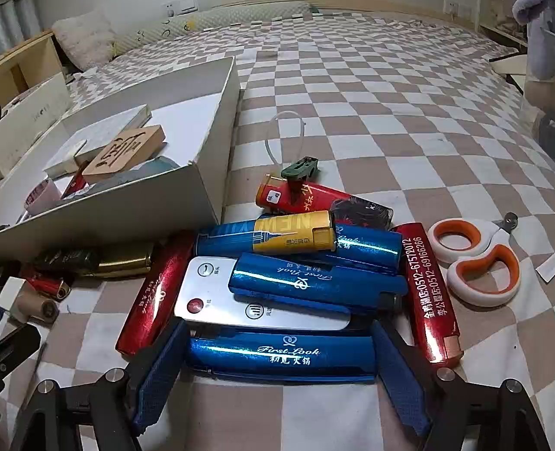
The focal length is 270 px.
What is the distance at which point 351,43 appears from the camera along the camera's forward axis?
483 millimetres

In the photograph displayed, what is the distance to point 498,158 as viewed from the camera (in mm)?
187

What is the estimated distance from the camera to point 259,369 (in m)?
0.10

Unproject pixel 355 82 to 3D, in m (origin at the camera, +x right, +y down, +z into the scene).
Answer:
(0.105, -0.198, 0.317)

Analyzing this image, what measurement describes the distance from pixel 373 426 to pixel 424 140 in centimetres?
22.4

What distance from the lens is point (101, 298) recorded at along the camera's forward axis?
0.447ft

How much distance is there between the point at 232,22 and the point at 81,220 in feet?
3.64

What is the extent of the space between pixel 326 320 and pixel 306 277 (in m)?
0.02

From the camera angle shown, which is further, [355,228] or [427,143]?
[427,143]

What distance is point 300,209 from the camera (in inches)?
5.90

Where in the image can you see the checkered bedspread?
[364, 95]

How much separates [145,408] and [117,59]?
1269mm

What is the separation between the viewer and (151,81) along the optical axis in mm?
310

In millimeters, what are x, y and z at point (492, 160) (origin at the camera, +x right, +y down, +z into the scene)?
(200, -67, 185)

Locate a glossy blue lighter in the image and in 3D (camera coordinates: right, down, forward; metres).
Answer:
(281, 354), at (0.002, 0.050, 0.096)

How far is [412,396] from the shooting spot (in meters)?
0.06

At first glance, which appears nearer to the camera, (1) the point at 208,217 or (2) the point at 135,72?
(1) the point at 208,217

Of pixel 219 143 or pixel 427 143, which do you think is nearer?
pixel 219 143

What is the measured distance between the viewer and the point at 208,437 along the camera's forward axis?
7.9 cm
